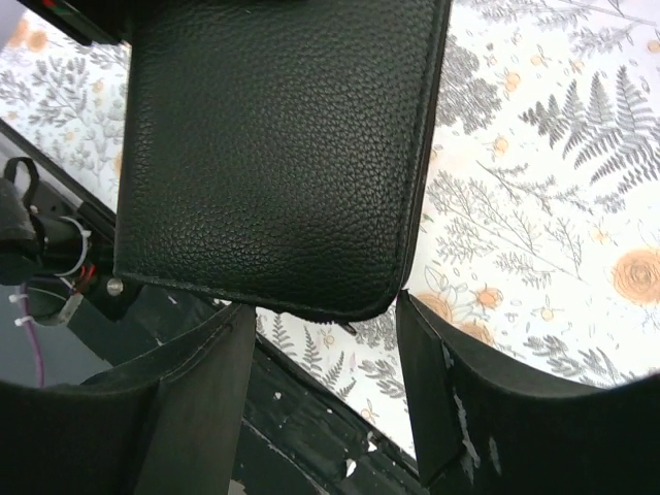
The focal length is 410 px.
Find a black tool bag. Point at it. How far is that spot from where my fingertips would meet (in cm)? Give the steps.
Where the fingertips would meet: at (326, 304), depth ≈ 14.9 cm
Black tool bag: at (281, 119), depth ≈ 12.3 cm
Forward = object depth − fingertip depth = 12.3 − 14.9 = -2.6 cm
Right of the fingertips ≈ -1.4 cm
Down from the fingertips ≈ -6.0 cm
Distance = √(forward² + right² + down²) = √((-2.6)² + (-1.4)² + (-6.0)²) = 6.7 cm
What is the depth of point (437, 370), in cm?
9.3
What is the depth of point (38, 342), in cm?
46.4
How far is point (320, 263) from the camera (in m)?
0.123
